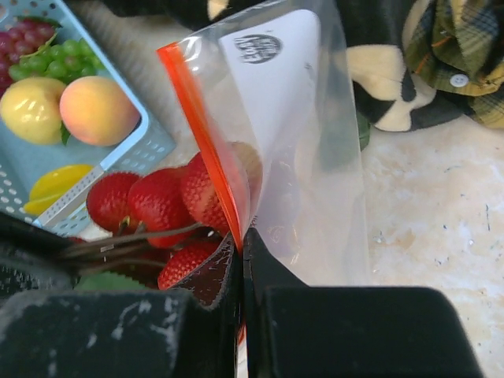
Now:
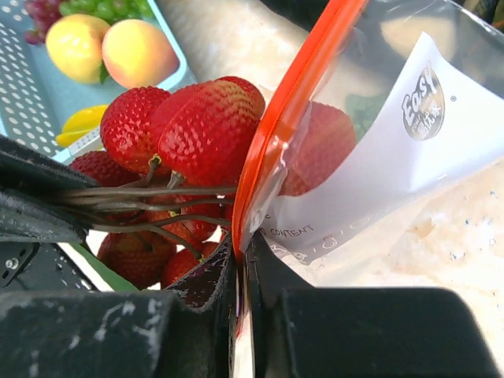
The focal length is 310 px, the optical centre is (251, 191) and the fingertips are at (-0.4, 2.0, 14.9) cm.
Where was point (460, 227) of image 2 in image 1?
[439, 232]
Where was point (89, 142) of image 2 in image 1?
[59, 210]
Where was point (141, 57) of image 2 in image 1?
[102, 114]
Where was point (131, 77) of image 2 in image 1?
[95, 134]
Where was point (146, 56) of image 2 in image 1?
[106, 112]
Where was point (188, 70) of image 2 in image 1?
[151, 121]
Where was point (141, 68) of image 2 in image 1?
[103, 124]
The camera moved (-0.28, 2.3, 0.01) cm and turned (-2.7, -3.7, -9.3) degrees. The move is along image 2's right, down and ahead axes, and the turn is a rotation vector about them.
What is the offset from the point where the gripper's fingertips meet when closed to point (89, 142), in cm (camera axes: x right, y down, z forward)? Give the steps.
Match in image 1: (59, 210)
Lens distortion: small
Corrected for the turn = (59, 210) rotated by (2.7, 3.7, 9.3) degrees = (86, 166)
Shift in y = 166 - 142 = 24 px
Pixels from centre = 166 - 191 = -25 px
Depth = (focal length × move down - pixels from centre × move ahead) / shift = (310 × 2.3 - (-25) × 0.01) / 24 = (713 - (-0.25)) / 24 = 713.25 / 24 = 29.7 cm
Right of the camera ≈ -15.8 cm
Down from the camera ≈ -4.7 cm
Offset = (right, down, depth) - fingertips = (-15.8, -4.7, 29.7) - (-0.4, 2.0, 14.9) = (-15.4, -6.7, 14.8) cm
Between the fingers? no
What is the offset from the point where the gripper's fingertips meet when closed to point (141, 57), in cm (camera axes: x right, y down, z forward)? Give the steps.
Match in image 1: (102, 114)
Lens distortion: small
Corrected for the turn = (102, 114) rotated by (2.7, 3.7, 9.3) degrees = (139, 79)
Shift in y = 79 - 57 = 22 px
Pixels from centre = 79 - 191 = -112 px
Depth = (focal length × move down - pixels from centre × move ahead) / shift = (310 × 2.3 - (-112) × 0.01) / 22 = (713 - (-1.12)) / 22 = 714.12 / 22 = 32.5 cm
Right of the camera ≈ -11.7 cm
Down from the camera ≈ -14.3 cm
Offset = (right, down, depth) - fingertips = (-11.7, -14.3, 32.5) - (-0.4, 2.0, 14.9) = (-11.3, -16.3, 17.6) cm
Between the fingers? no
